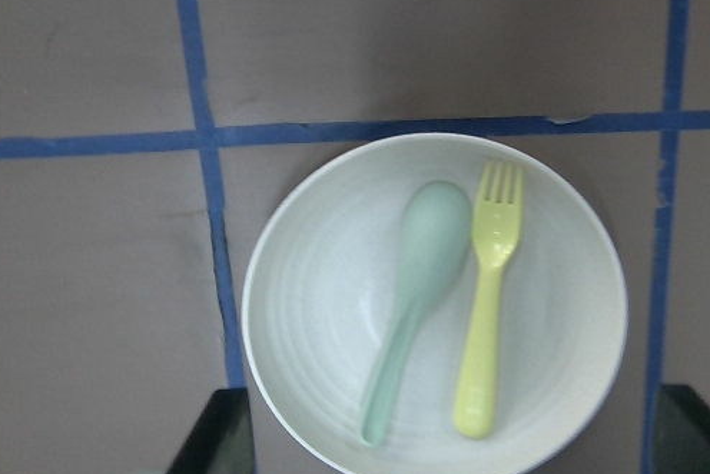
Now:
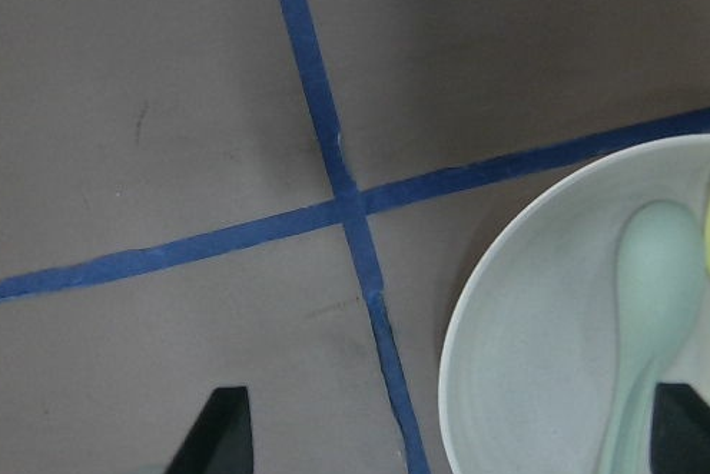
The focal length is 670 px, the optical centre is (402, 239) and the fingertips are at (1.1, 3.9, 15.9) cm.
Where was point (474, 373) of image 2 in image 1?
[283, 288]
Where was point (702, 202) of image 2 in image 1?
[474, 189]
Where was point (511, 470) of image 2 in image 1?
[300, 369]
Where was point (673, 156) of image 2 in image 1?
[453, 149]
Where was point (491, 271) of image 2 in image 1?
[300, 209]
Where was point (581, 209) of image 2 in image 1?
[381, 175]
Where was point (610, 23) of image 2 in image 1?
[423, 37]
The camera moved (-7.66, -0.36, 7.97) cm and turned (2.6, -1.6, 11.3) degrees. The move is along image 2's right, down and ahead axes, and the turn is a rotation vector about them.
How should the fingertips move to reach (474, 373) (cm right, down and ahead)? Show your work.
In image 1: (283, 288)
Lens distortion: small
With the camera's turn undone = (283, 288) rotated by (-2.6, 1.6, -11.3) degrees = (316, 339)
Disparity in x = 316 - 474 = -158 px
Pixels from centre = 316 - 402 = -86 px
Depth = (focal length * move right - pixels from centre * move ahead) / disparity = (670 * (-7.66) - (-86) * 7.97) / (-158) = (-5132.2 - (-685.42)) / (-158) = -4446.78 / (-158) = 28.1 cm
Right of the camera = (x - centre x) * depth / focal length = (474 - 402) * 28.1 / 670 = 3.0 cm
Down from the camera = (y - centre y) * depth / focal length = (373 - 239) * 28.1 / 670 = 5.6 cm
Offset = (right, down, depth) - fingertips = (3.0, 5.6, 28.1) - (1.1, 3.9, 15.9) = (1.9, 1.7, 12.2) cm
Would the fingertips close on that exact spot? no
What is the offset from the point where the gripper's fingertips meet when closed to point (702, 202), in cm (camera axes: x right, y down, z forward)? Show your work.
In image 1: (474, 189)
Lens distortion: small
With the camera's turn undone = (474, 189) rotated by (-2.6, 1.6, -11.3) degrees = (484, 204)
Disparity in x = 484 - 702 = -218 px
Pixels from centre = 484 - 402 = 82 px
Depth = (focal length * move right - pixels from centre * move ahead) / disparity = (670 * (-7.66) - 82 * 7.97) / (-218) = (-5132.2 - 653.54) / (-218) = -5785.74 / (-218) = 26.5 cm
Right of the camera = (x - centre x) * depth / focal length = (702 - 402) * 26.5 / 670 = 11.9 cm
Down from the camera = (y - centre y) * depth / focal length = (202 - 239) * 26.5 / 670 = -1.5 cm
Offset = (right, down, depth) - fingertips = (11.9, -1.5, 26.5) - (1.1, 3.9, 15.9) = (10.8, -5.4, 10.6) cm
Would the fingertips close on that exact spot? no
